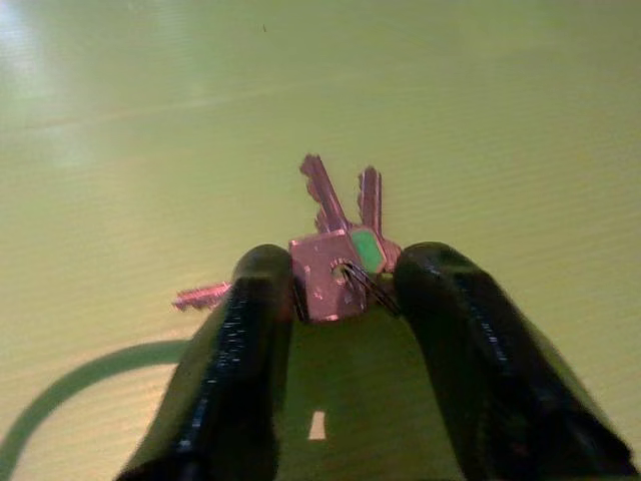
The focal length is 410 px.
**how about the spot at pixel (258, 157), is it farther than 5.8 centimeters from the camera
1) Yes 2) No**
1

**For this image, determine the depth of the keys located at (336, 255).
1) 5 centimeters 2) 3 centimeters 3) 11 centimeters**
3

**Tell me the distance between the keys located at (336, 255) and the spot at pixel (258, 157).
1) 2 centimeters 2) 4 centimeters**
2

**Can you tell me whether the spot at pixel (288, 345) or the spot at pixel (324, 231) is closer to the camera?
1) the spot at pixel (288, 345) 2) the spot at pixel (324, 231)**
1

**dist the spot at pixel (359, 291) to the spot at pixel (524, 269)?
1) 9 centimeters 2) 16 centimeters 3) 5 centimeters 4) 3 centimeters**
3

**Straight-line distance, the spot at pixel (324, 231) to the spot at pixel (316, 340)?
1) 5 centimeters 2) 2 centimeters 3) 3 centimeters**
3

